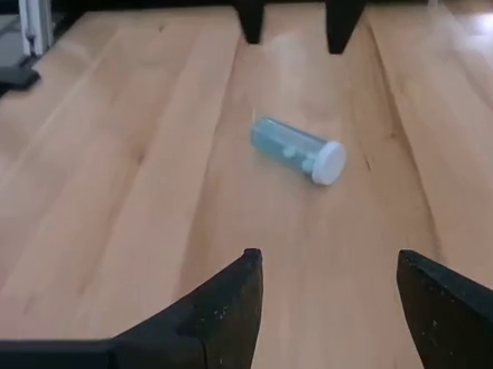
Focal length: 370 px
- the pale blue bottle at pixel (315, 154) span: 7cm
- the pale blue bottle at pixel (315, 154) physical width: 2cm
